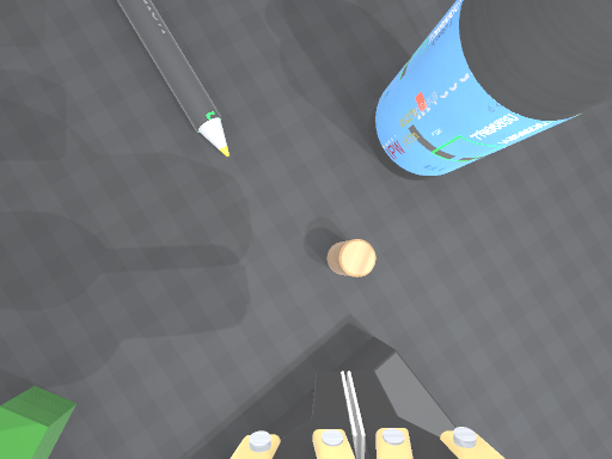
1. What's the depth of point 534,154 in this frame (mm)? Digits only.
267
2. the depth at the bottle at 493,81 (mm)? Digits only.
137
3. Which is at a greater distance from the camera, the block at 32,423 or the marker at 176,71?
marker
